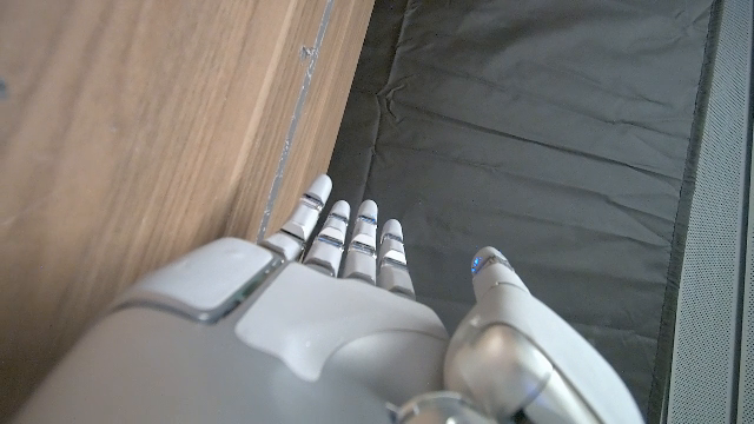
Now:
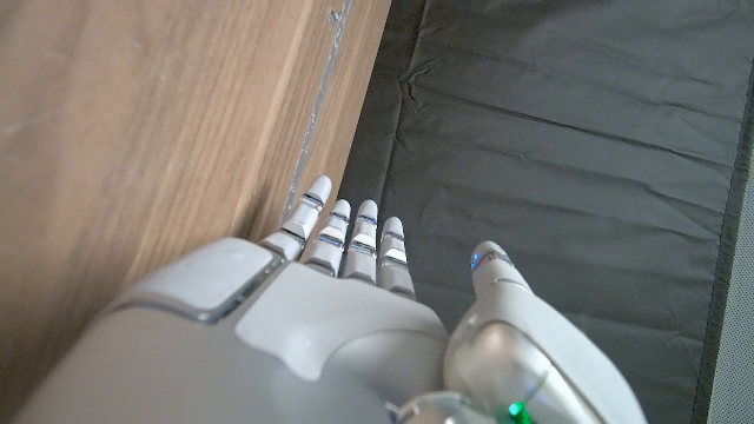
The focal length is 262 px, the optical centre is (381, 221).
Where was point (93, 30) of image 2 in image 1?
[77, 128]
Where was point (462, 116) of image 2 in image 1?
[437, 130]
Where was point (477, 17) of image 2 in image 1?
[451, 36]
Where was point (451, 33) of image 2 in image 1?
[427, 51]
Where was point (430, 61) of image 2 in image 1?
[407, 78]
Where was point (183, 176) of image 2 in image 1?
[156, 224]
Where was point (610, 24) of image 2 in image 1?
[572, 46]
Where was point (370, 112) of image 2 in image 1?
[349, 126]
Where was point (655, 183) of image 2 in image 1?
[613, 194]
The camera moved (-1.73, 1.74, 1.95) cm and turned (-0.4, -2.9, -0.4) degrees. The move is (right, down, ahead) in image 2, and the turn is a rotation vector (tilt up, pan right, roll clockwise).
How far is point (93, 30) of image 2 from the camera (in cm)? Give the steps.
In image 1: (77, 128)
Lens distortion: small, but non-square pixels can throw off triangulation
Depth by eye ~ 6.8 cm
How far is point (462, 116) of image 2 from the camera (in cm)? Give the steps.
In image 1: (437, 130)
Lens distortion: small, but non-square pixels can throw off triangulation
Depth by eye ~ 57.7 cm
